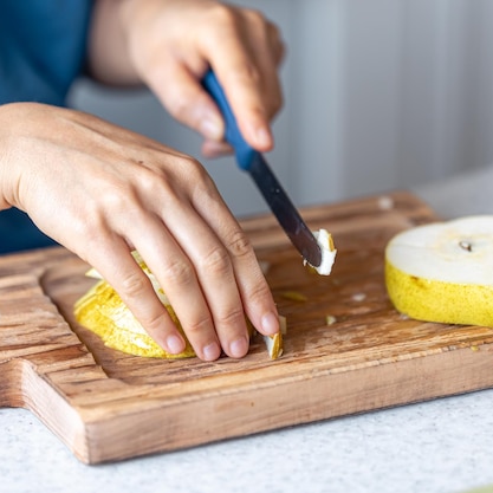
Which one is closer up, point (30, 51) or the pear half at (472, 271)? pear half at (472, 271)
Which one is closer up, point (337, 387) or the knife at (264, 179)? point (337, 387)
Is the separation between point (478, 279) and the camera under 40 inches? Yep.
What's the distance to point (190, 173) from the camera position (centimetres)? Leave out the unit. 72.2
